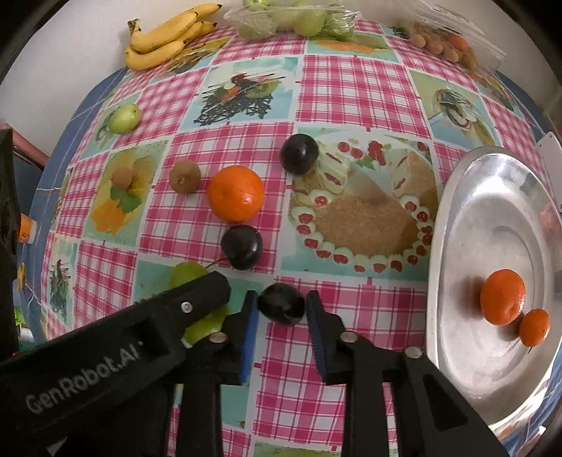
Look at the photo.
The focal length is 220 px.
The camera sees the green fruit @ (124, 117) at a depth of 177 mm.
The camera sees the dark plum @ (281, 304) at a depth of 110 mm.
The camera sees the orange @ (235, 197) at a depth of 121 mm.
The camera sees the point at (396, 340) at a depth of 113 mm.
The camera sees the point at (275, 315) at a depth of 111 mm.
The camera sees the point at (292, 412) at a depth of 111 mm.
